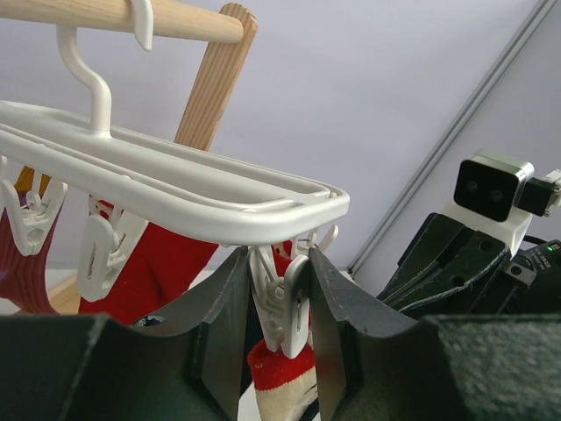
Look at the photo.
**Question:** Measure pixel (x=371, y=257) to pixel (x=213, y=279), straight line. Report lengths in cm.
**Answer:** I'd say 113.5 centimetres.

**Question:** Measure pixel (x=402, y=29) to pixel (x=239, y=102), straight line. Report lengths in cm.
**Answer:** I'd say 38.5 centimetres.

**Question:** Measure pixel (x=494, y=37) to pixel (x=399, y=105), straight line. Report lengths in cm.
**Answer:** I'd say 31.3 centimetres.

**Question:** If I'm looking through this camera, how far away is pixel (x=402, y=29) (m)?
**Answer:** It's about 0.681 metres away.

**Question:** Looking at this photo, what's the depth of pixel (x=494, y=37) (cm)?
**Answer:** 81.5 centimetres.

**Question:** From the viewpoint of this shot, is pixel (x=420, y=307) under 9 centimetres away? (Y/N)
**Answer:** N

